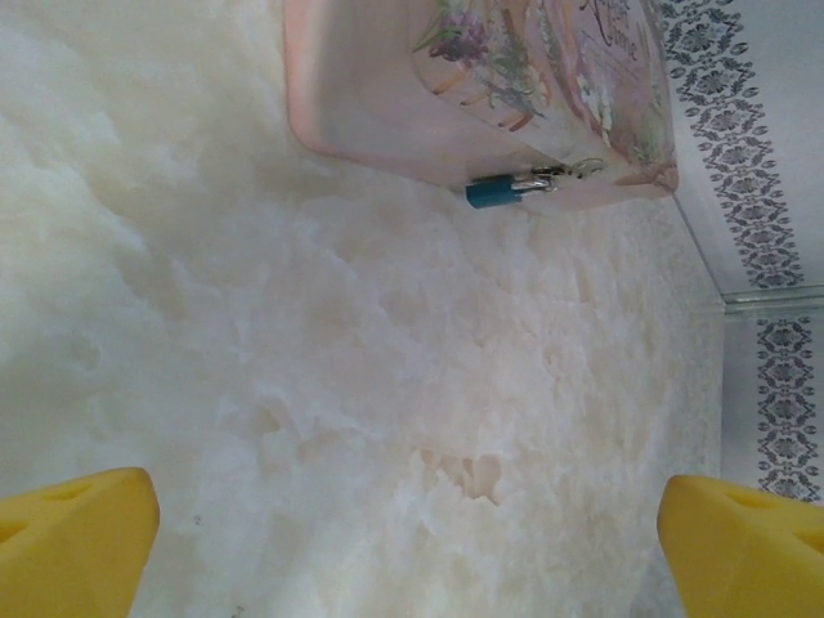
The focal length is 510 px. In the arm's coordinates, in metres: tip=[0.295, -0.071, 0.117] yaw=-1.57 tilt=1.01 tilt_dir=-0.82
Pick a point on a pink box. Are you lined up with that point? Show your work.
Pink box: at (451, 93)
Where the gripper would land if it went straight down: (158, 451)
Error right in the image ≈ 0.049 m
Error up in the image ≈ 0.116 m
Image right, in the arm's axes = (cos(yaw), sin(yaw)) = (cos(-1.57), sin(-1.57)) = (0.001, -1.000)
Image up, in the arm's axes = (-sin(yaw), cos(yaw)) = (1.000, 0.001)
Move = error right × image right + error up × image up = 0.049 × (0.001, -1.000) + 0.116 × (1.000, 0.001) = (0.116, -0.049) m
Goal = tip + move = (0.295, -0.071) + (0.116, -0.049) = (0.411, -0.120) m
Length of the move = √(0.116² + (-0.049)²) = 0.126 m
Lined up (within 0.02 m)? 0.126 ≥ 0.02, so no
